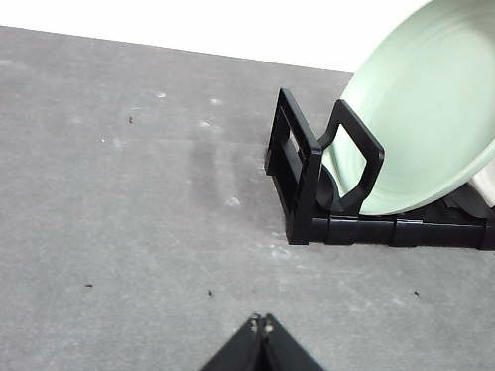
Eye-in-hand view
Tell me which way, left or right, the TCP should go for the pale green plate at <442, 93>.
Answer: right
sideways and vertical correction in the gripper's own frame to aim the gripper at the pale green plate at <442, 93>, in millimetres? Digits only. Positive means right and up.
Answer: (145, 54)
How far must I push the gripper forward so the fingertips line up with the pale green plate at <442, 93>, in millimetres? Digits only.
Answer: 265
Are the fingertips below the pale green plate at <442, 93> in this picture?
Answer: yes
